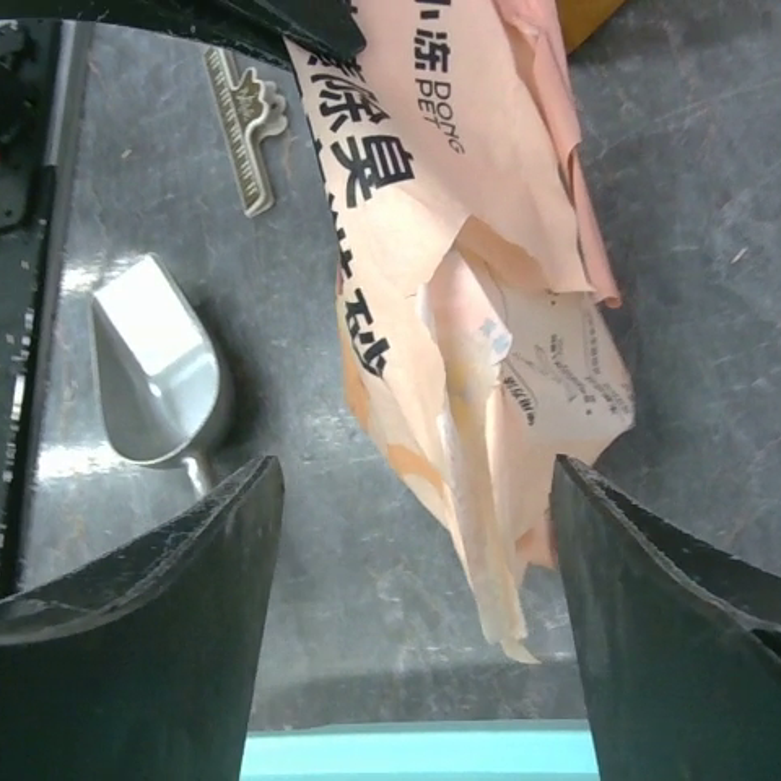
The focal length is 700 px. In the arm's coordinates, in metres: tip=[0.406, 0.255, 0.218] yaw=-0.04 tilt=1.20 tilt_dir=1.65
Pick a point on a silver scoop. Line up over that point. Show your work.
Silver scoop: pixel (161, 375)
Spot straight below the gripper: (470, 503)
Gap right in the picture ≈ -0.237 m
Gap up in the picture ≈ 0.113 m
Picture right, in the arm's axes = (cos(yaw), sin(yaw)) = (cos(-0.04), sin(-0.04)) = (0.999, -0.040)
Picture up, in the arm's axes = (-sin(yaw), cos(yaw)) = (0.040, 0.999)
Move = gap right × picture right + gap up × picture up = -0.237 × (0.999, -0.040) + 0.113 × (0.040, 0.999) = (-0.232, 0.122) m
New position = tip + move = (0.406, 0.255) + (-0.232, 0.122) = (0.174, 0.377) m
Distance to move = √((-0.232)² + 0.122²) = 0.262 m
Lined up already (within 0.02 m)? 0.262 ≥ 0.02, so no
